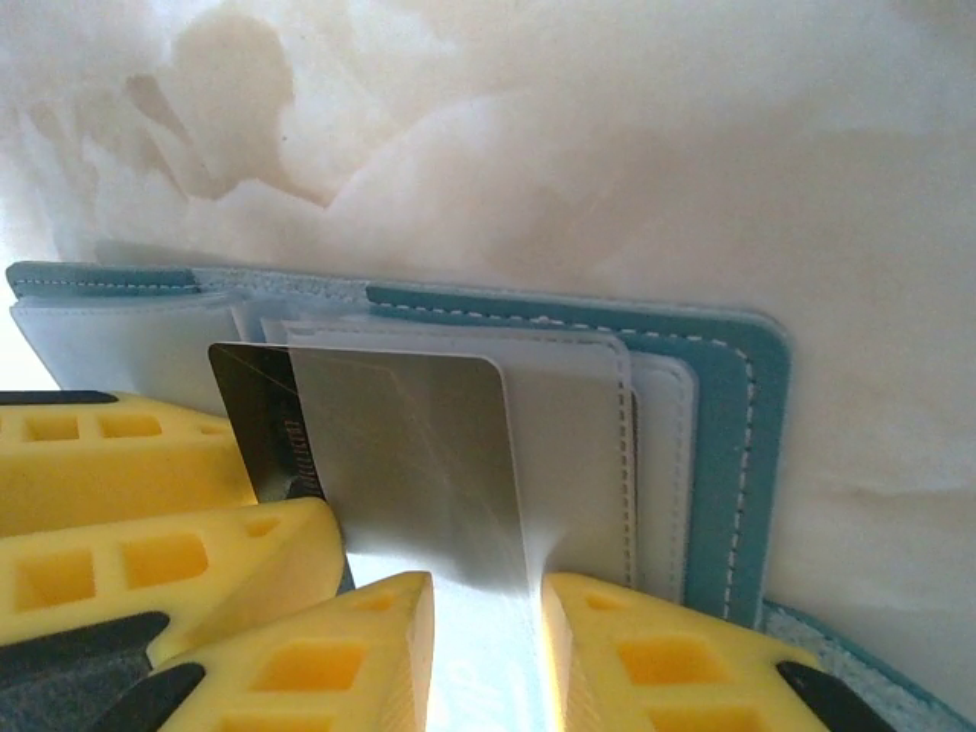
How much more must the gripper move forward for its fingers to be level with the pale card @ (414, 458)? Around 8 mm
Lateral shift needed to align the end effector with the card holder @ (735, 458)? 29 mm right
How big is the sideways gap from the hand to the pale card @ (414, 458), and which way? 12 mm left
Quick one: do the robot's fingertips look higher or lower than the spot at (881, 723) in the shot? Higher
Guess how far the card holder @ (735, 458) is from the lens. Around 73 mm
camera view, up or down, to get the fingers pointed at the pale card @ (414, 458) Up
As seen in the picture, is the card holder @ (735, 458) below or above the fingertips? Above
